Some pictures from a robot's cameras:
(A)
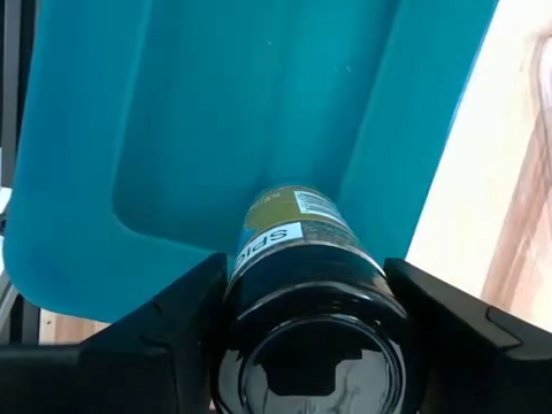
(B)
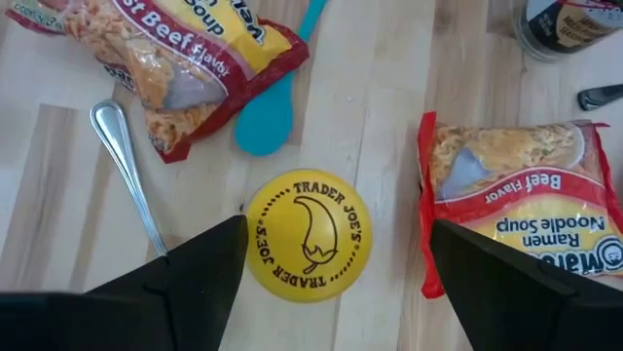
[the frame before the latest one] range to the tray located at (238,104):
17.5 centimeters
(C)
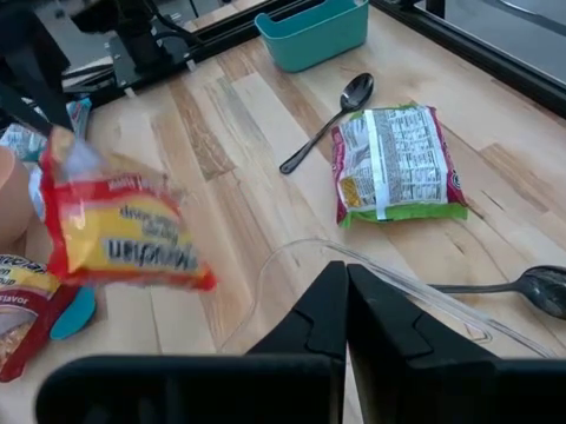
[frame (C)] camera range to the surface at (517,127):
37.9 centimeters
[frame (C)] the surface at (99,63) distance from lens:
72.3 centimeters
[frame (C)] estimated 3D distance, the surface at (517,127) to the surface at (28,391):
52.2 centimeters
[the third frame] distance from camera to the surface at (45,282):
37.5 centimeters
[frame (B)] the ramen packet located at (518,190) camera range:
19.1 centimeters
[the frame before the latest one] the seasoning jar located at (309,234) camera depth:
11.5 centimeters
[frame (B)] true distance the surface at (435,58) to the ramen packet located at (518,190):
11.5 centimeters
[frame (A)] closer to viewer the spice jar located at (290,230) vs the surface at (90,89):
The spice jar located at (290,230)
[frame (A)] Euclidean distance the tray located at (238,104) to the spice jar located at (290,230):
9.6 centimeters
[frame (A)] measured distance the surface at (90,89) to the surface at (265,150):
7.9 centimeters
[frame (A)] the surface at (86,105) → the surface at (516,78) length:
19.4 centimeters
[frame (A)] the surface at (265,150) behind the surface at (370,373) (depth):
10.7 centimeters
